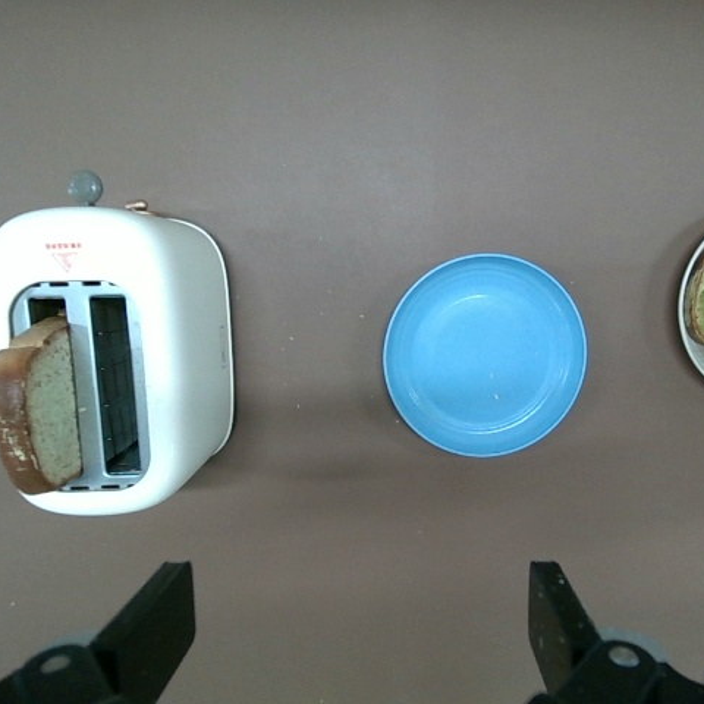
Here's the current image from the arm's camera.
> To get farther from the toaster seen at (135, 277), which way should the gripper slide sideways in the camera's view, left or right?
right
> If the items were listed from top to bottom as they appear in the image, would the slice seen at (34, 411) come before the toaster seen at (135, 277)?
no
